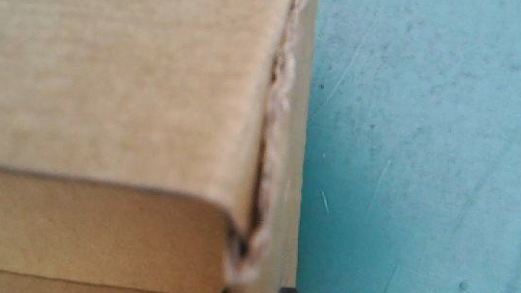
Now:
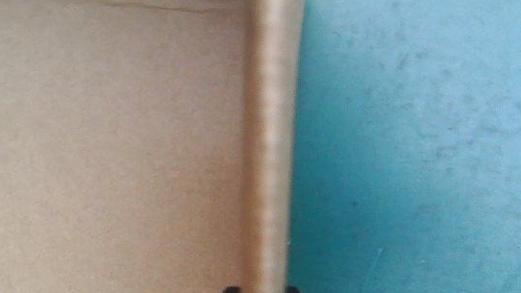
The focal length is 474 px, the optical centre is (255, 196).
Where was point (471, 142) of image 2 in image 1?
[454, 84]
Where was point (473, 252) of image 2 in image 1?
[454, 162]
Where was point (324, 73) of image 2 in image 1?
[355, 33]
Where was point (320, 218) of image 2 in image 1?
[346, 137]
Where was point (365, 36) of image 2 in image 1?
[384, 9]
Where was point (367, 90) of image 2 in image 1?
[384, 46]
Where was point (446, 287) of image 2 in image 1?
[435, 189]
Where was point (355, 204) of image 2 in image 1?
[372, 126]
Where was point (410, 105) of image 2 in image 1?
[413, 57]
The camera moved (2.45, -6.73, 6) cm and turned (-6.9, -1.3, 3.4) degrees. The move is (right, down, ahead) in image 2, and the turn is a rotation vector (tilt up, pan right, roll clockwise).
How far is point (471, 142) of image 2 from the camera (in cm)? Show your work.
Match in image 1: (454, 84)
Lens distortion: small
With the camera's turn undone = (454, 84) rotated by (6.9, 1.3, -3.4) degrees = (466, 7)
Shift in y = 7 - 142 = -135 px
Pixels from centre = 7 - 196 = -189 px
Depth = (focal length × move down - pixels from centre × move ahead) / shift = (474 × (-6.73) - (-189) × 6) / (-135) = (-3190.02 - (-1134)) / (-135) = -2056.02 / (-135) = 15.2 cm
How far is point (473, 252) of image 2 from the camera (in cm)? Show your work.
Match in image 1: (454, 162)
Lens distortion: small
With the camera's turn undone = (454, 162) rotated by (6.9, 1.3, -3.4) degrees = (466, 91)
Shift in y = 91 - 252 = -161 px
Pixels from centre = 91 - 196 = -105 px
Depth = (focal length × move down - pixels from centre × move ahead) / shift = (474 × (-6.73) - (-105) × 6) / (-161) = (-3190.02 - (-630)) / (-161) = -2560.02 / (-161) = 15.9 cm
